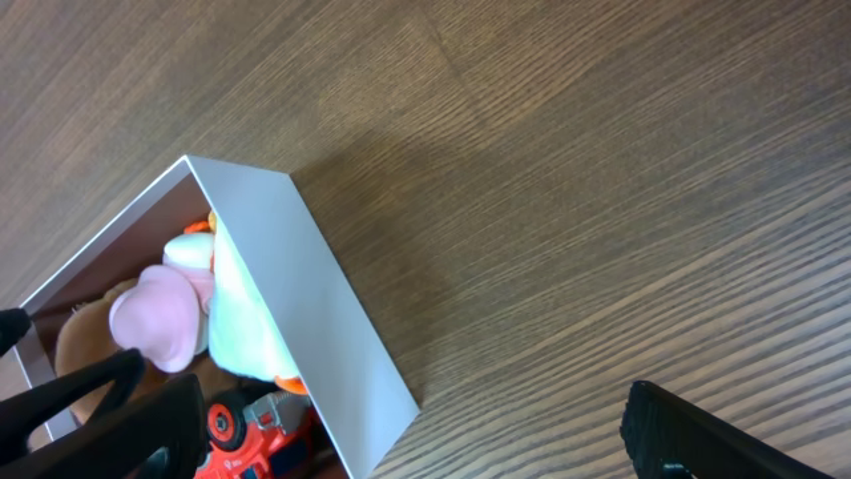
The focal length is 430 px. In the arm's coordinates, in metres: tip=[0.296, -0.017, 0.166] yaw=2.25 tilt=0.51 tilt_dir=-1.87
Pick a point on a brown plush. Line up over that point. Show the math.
Brown plush: pixel (87, 345)
Where the gripper would land: (510, 291)
Error right in the picture ≈ -0.255 m
Error up in the picture ≈ -0.036 m
Picture right, in the arm's axes = (cos(yaw), sin(yaw)) = (cos(2.25), sin(2.25)) = (-0.628, 0.778)
Picture up, in the arm's axes = (-sin(yaw), cos(yaw)) = (-0.778, -0.628)
Move = error right × picture right + error up × picture up = -0.255 × (-0.628, 0.778) + (-0.036) × (-0.778, -0.628) = (0.188, -0.176) m
New position = tip + move = (0.296, -0.017) + (0.188, -0.176) = (0.484, -0.193) m
Length of the move = √(0.188² + (-0.176)²) = 0.258 m
Lined up before the move (within 0.02 m)? 0.258 ≥ 0.02, so no
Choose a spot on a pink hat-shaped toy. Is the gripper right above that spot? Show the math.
Pink hat-shaped toy: pixel (154, 313)
Where the gripper would land: (510, 291)
Error right in the picture ≈ -0.211 m
Error up in the picture ≈ -0.015 m
Picture right, in the arm's axes = (cos(yaw), sin(yaw)) = (cos(2.25), sin(2.25)) = (-0.628, 0.778)
Picture up, in the arm's axes = (-sin(yaw), cos(yaw)) = (-0.778, -0.628)
Move = error right × picture right + error up × picture up = -0.211 × (-0.628, 0.778) + (-0.015) × (-0.778, -0.628) = (0.144, -0.155) m
New position = tip + move = (0.296, -0.017) + (0.144, -0.155) = (0.440, -0.172) m
Length of the move = √(0.144² + (-0.155)²) = 0.212 m
Lined up (within 0.02 m)? 0.212 ≥ 0.02, so no
